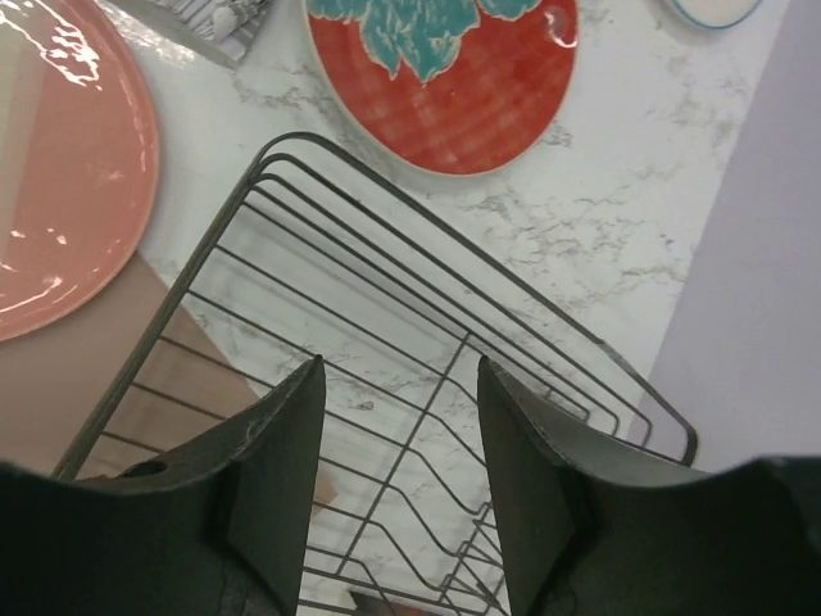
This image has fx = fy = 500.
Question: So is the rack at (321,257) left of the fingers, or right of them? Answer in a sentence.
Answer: Measured against the claw, the rack at (321,257) lies left.

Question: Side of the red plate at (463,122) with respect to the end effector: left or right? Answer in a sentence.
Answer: Relative to the end effector, the red plate at (463,122) falls on the right.

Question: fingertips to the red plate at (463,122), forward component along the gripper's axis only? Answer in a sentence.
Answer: Along the tool axis, the red plate at (463,122) sits beyond the tool tip by 257 millimeters.

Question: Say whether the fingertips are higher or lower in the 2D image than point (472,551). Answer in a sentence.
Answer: In the 2D image, the fingertips appear higher than point (472,551).

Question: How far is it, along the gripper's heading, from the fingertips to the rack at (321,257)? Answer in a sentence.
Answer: The gripper's remaining advance to be level with the rack at (321,257) is 170 millimeters.

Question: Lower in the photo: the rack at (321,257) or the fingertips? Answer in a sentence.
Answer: In the photo, the fingertips appear lower than the rack at (321,257).

